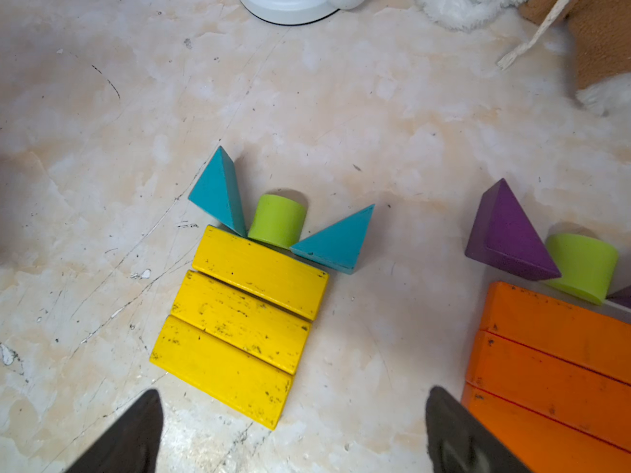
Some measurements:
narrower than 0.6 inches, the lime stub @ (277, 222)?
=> nope
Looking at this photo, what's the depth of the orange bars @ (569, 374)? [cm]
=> 17.5 centimeters
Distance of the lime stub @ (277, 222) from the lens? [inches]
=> 8.5 inches
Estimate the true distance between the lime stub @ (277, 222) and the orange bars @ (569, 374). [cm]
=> 18.2 centimeters
